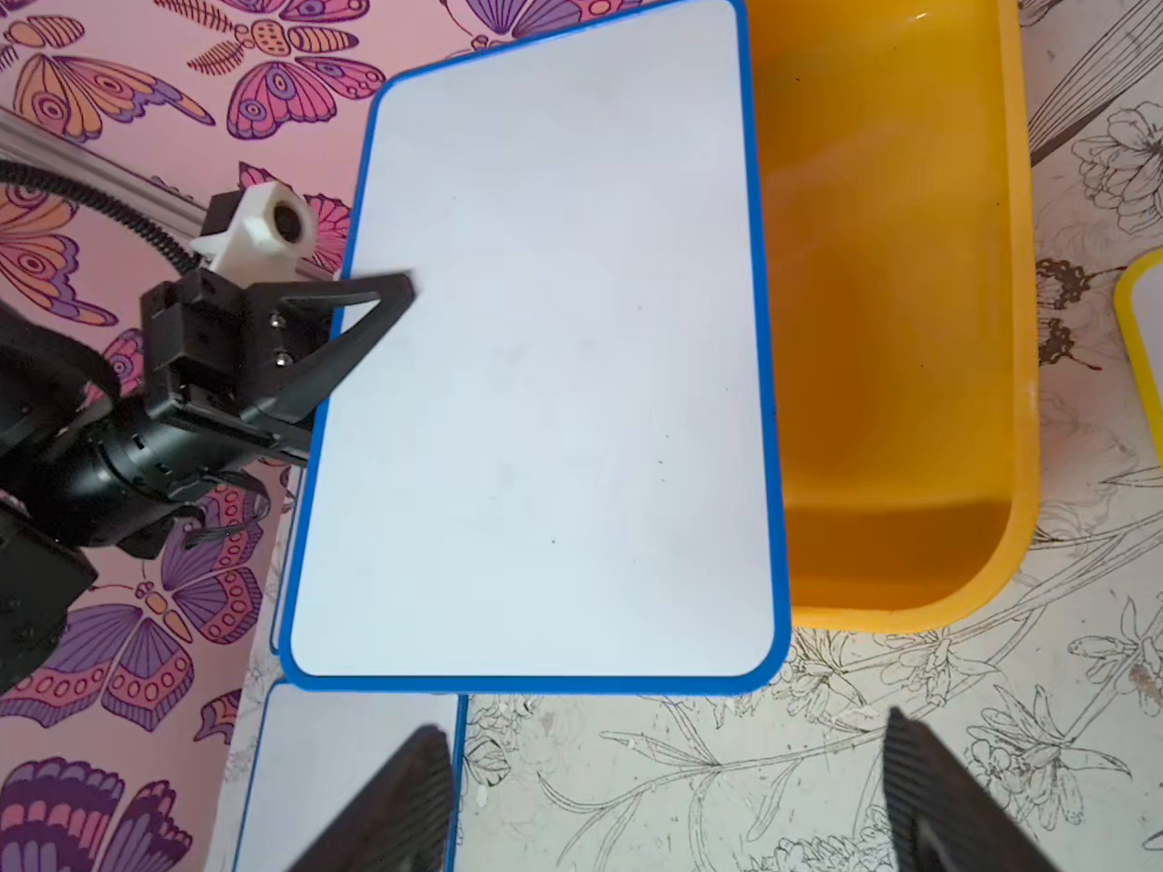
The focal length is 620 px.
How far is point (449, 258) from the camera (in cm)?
29.7
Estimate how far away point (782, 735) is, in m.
0.307
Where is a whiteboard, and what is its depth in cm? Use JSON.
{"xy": [542, 541], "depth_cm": 24.1}
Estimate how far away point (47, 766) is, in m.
0.581
